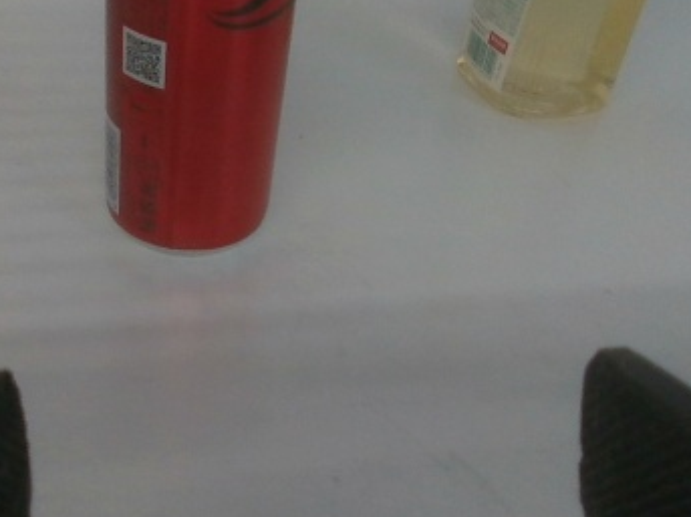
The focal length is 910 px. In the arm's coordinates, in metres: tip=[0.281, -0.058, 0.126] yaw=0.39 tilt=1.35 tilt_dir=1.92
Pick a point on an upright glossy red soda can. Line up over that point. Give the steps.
Upright glossy red soda can: pixel (204, 35)
Going straight down, the gripper lands: below the image
Offset right in the image ≈ -0.020 m
Offset up in the image ≈ 0.150 m
Image right, in the arm's axes = (cos(yaw), sin(yaw)) = (cos(0.39), sin(0.39)) = (0.925, 0.380)
Image up, in the arm's axes = (-sin(yaw), cos(yaw)) = (-0.380, 0.925)
Move = offset right * image right + offset up * image up = -0.020 * (0.925, 0.380) + 0.150 * (-0.380, 0.925) = (-0.075, 0.131) m
New position = tip + move = (0.281, -0.058) + (-0.075, 0.131) = (0.206, 0.073) m
Distance to move = sqrt((-0.075)^2 + 0.131^2) = 0.151 m
Already lined up (within 0.02 m)? 0.151 >= 0.02, so no
